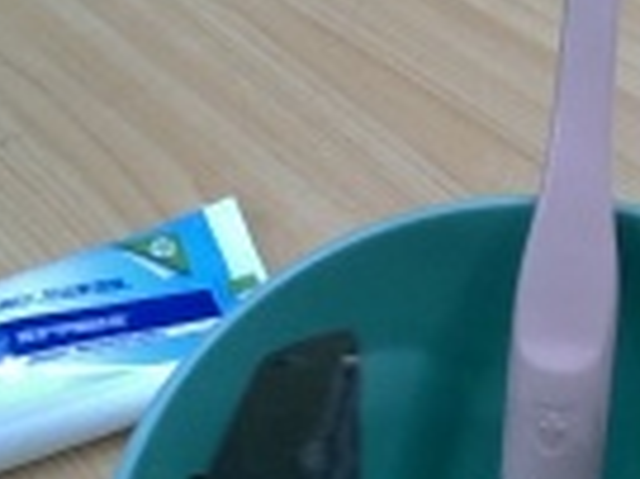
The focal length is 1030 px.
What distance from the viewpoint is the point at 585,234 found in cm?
9.4

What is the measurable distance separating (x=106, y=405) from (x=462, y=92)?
0.434 feet

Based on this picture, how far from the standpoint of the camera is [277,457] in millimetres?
79

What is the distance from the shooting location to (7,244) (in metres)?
0.284

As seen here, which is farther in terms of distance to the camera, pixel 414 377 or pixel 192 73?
pixel 192 73

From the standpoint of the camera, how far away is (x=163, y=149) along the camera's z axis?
0.976ft

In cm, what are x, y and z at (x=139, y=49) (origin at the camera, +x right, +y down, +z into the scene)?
(-5.3, -5.7, 33.0)

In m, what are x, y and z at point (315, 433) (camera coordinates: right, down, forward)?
(0.000, 0.016, 0.083)

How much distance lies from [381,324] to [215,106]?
0.185m

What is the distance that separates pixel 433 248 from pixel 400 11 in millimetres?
214

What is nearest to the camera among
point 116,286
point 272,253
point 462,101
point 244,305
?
point 244,305

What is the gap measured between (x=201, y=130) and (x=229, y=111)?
0.010 m

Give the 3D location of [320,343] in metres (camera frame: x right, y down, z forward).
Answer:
(0.000, 0.010, 0.099)

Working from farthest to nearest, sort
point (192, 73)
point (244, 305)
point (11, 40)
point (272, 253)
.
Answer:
1. point (11, 40)
2. point (192, 73)
3. point (272, 253)
4. point (244, 305)

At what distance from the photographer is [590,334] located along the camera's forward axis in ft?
0.302

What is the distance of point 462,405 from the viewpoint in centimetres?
14.4

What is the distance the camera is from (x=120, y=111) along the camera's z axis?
312 mm

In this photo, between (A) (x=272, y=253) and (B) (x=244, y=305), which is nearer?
(B) (x=244, y=305)

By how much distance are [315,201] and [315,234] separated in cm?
1.2

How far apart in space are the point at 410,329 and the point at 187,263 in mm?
126

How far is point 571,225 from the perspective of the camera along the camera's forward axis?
94 mm

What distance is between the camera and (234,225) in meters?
0.260

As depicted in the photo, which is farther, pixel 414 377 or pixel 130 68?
pixel 130 68
